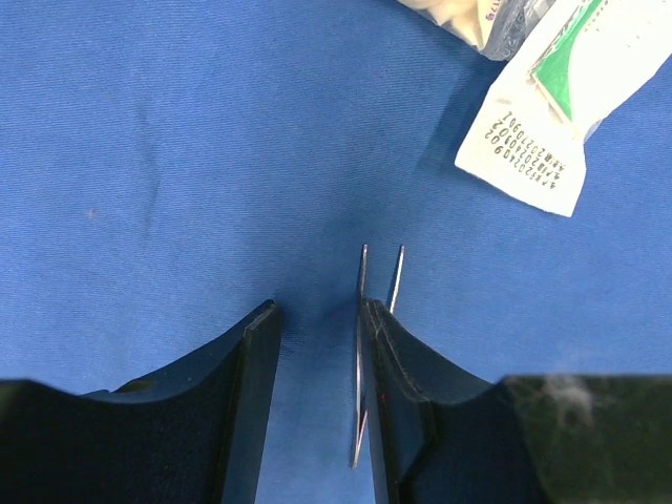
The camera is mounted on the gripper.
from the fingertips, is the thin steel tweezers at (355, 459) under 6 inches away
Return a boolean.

true

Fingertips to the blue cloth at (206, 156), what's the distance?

65 millimeters from the fingertips.

